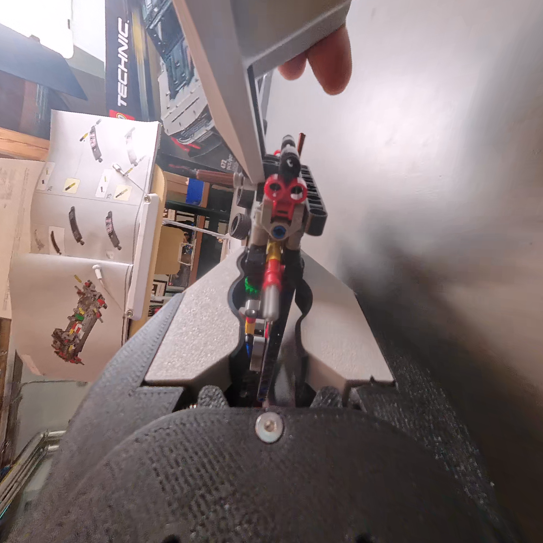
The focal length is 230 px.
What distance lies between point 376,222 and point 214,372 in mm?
120

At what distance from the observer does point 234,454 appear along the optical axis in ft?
0.15

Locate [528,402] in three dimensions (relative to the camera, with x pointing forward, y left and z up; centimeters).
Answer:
(7.0, -7.9, -4.1)

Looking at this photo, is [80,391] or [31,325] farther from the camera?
[80,391]

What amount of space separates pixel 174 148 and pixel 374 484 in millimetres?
554

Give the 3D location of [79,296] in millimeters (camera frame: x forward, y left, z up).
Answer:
(379, 320, -41)

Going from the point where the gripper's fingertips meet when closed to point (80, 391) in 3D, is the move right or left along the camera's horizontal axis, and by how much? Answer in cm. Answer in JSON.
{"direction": "left", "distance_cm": 335.8}

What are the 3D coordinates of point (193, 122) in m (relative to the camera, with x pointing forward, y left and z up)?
(0.448, 0.154, 0.294)

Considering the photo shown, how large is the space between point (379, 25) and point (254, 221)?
177 millimetres

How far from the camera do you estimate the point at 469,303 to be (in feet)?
0.29

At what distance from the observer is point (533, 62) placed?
8.0 centimetres

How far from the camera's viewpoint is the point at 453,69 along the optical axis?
4.14 inches

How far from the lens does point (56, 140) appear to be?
1.311 ft

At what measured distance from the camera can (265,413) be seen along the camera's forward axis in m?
0.05

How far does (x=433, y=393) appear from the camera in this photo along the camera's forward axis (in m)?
0.06

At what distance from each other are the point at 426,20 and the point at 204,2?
5.27 inches

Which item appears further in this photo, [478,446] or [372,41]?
[372,41]

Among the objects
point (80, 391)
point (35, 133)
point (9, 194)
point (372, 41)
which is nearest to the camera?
point (372, 41)

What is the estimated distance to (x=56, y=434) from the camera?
3.82 metres

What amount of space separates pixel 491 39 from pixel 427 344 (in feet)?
0.42

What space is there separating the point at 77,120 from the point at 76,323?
1.160ft

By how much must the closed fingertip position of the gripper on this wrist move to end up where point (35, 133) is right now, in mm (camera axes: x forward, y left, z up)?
(2645, 2895, 1679)

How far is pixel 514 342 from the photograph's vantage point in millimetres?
75

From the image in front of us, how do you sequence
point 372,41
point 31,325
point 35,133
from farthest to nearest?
1. point 35,133
2. point 31,325
3. point 372,41

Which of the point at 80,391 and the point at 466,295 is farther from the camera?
the point at 80,391

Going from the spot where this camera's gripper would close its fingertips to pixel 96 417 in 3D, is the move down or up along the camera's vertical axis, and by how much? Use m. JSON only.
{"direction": "down", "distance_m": 0.050}

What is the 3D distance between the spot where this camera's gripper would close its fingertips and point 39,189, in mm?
478
